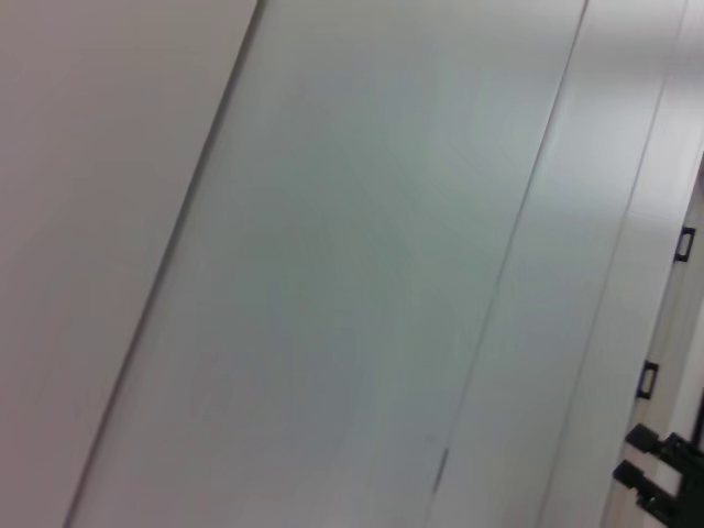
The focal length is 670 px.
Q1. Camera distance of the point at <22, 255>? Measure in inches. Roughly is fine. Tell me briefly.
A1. Seen from the camera, the point at <22, 255> lies at a depth of 10 inches.

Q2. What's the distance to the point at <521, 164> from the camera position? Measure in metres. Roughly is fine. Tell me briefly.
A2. Seen from the camera, the point at <521, 164> lies at a depth of 0.57 metres.

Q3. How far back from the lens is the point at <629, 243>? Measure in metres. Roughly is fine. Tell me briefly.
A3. The point at <629, 243> is at a depth of 0.82 metres.

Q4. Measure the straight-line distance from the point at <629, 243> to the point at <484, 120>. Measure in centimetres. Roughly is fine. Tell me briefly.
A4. The straight-line distance between the point at <629, 243> and the point at <484, 120> is 40 centimetres.

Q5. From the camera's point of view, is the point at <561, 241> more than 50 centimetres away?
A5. Yes

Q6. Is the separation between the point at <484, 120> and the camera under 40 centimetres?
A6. No

